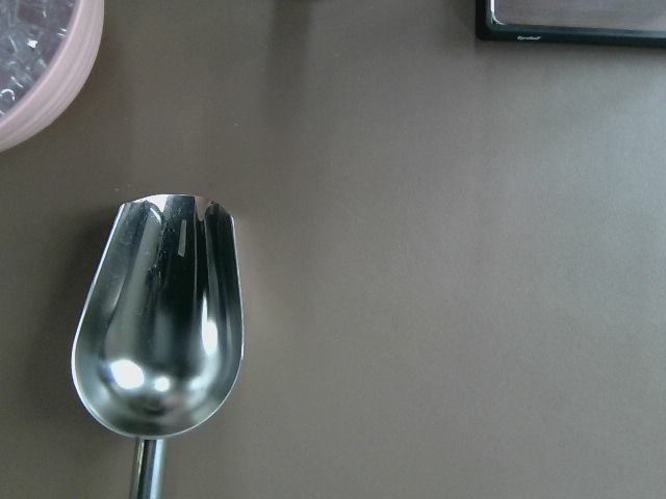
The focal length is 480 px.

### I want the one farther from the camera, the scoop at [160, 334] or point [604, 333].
Point [604, 333].

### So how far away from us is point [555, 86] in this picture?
340 mm.

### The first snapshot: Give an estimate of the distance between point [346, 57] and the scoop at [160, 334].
218 mm.

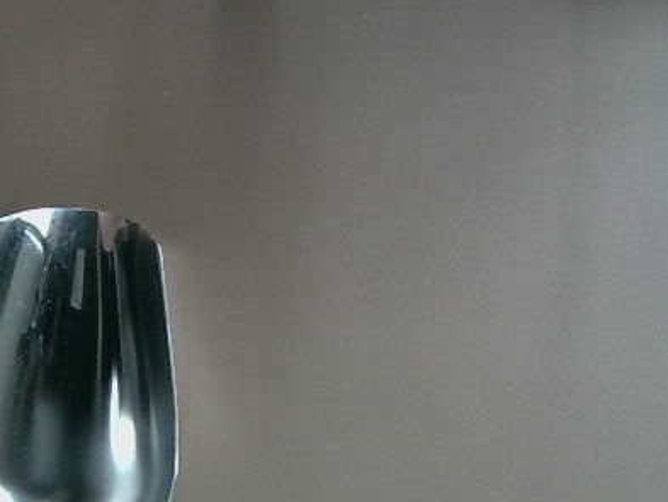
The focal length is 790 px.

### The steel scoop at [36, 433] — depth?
291 mm.

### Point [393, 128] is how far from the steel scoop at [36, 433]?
186 mm.

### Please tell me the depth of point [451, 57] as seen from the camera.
336 mm.

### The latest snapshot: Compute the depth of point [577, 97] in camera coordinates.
340 mm.

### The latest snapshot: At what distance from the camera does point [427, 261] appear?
331 mm.

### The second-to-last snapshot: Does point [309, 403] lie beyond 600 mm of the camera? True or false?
False.

